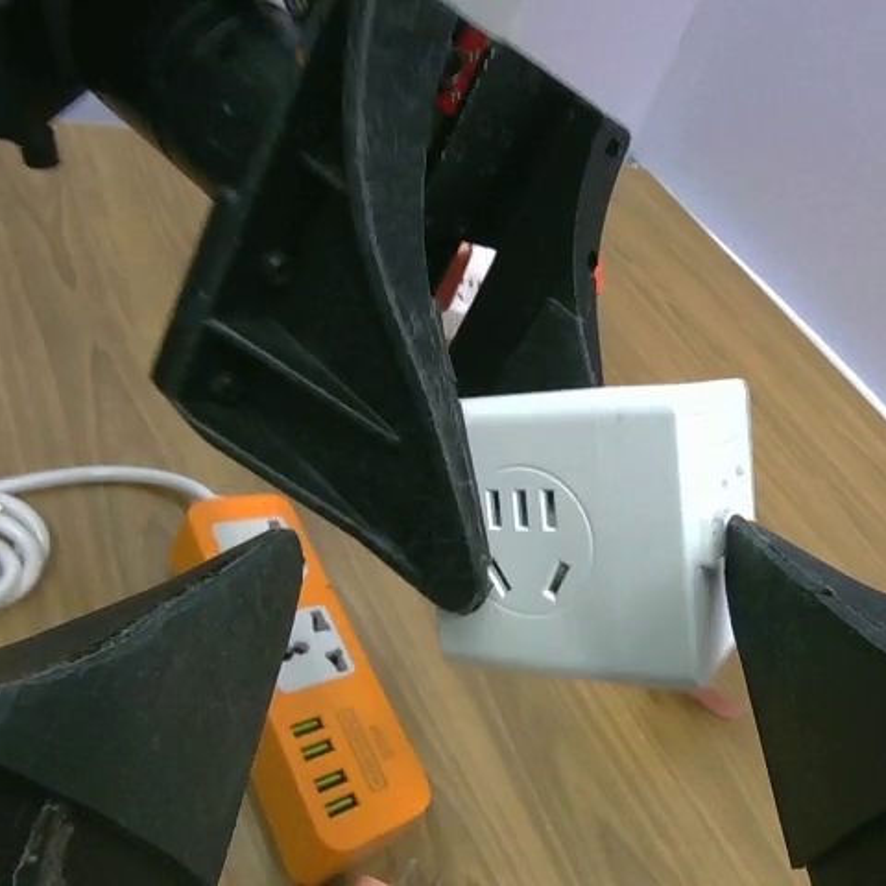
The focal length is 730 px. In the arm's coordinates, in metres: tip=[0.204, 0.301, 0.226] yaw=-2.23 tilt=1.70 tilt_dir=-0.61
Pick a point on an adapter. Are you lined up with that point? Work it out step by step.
Adapter: pixel (611, 488)
Spot straight below the gripper: (509, 542)
Gap right in the picture ≈ 0.013 m
Gap up in the picture ≈ -0.002 m
Picture right, in the arm's axes = (cos(yaw), sin(yaw)) = (cos(-2.23), sin(-2.23)) = (-0.612, -0.790)
Picture up, in the arm's axes = (-sin(yaw), cos(yaw)) = (0.790, -0.612)
Move = gap right × picture right + gap up × picture up = 0.013 × (-0.612, -0.790) + (-0.002) × (0.790, -0.612) = (-0.010, -0.009) m
Goal = tip + move = (0.204, 0.301) + (-0.010, -0.009) = (0.194, 0.292) m
Length of the move = √((-0.010)² + (-0.009)²) = 0.013 m
Lined up (within 0.02 m)? 0.013 < 0.02, so yes
